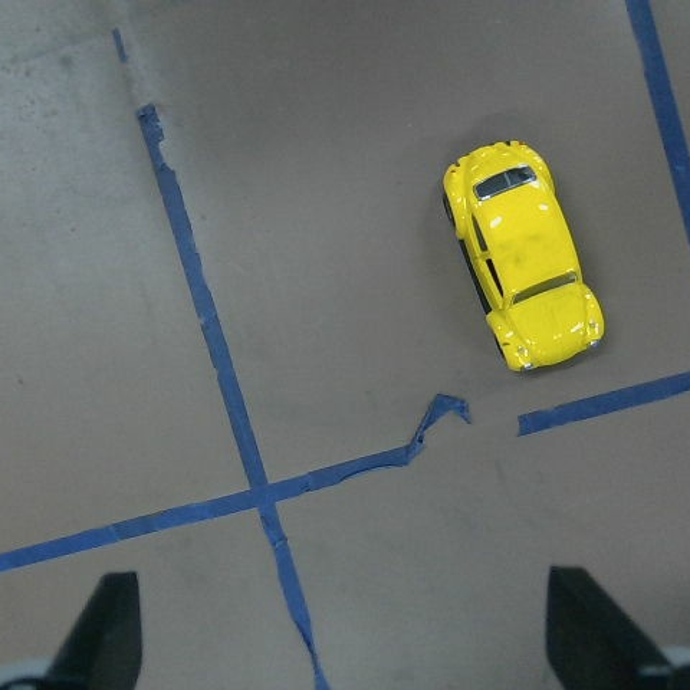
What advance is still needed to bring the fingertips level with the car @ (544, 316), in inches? 5.8 in.
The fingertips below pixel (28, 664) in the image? No.
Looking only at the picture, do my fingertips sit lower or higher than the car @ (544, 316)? Lower.
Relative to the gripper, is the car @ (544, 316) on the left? No.
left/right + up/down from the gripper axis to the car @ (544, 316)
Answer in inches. Right: 4.0 in and up: 2.3 in.
